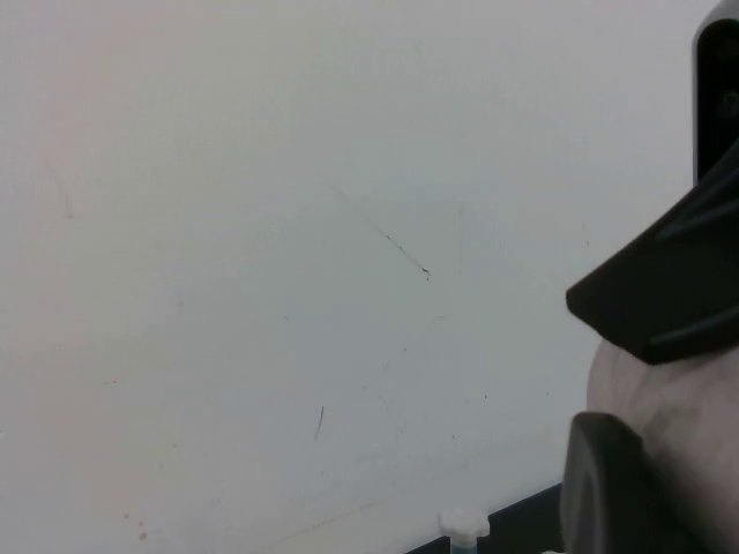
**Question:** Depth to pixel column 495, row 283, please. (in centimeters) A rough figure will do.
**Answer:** 66

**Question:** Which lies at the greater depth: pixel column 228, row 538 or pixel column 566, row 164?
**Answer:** pixel column 566, row 164

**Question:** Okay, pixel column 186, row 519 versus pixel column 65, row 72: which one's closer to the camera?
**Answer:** pixel column 65, row 72

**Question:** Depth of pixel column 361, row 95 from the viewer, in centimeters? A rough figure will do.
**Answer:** 55

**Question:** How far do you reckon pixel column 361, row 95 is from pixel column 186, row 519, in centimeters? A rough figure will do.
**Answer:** 34

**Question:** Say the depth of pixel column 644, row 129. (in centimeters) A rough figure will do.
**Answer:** 73

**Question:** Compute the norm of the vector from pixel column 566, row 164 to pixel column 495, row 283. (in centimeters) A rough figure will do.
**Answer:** 14

